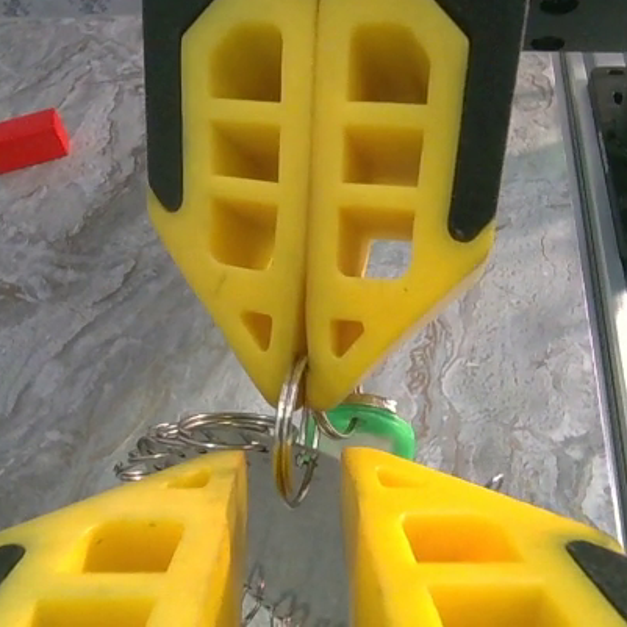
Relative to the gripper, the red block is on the left.
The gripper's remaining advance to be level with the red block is 40.0 centimetres.
